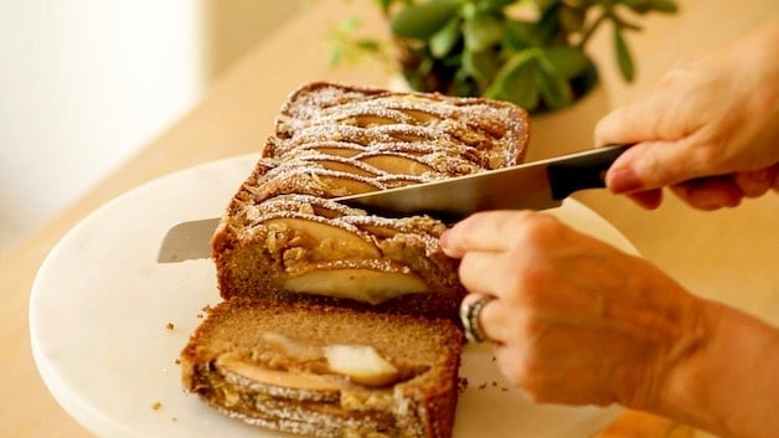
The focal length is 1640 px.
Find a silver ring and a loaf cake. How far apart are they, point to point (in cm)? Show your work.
Silver ring: pixel (473, 318), depth ≈ 68.3 cm
Loaf cake: pixel (349, 163), depth ≈ 79.1 cm
Offset across the image ≈ 8.7 cm
Depth offset = 79.1 − 68.3 = 10.8 cm
Distance = √(offset across the image² + depth offset²) = √(8.7² + 10.8²) = 13.9 cm
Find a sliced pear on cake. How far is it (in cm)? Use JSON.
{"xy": [356, 282], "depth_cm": 75.4}
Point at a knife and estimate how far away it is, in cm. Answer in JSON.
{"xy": [444, 197], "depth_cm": 76.4}
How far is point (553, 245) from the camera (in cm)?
66.6
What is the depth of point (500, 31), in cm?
93.6
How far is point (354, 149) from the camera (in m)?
0.80
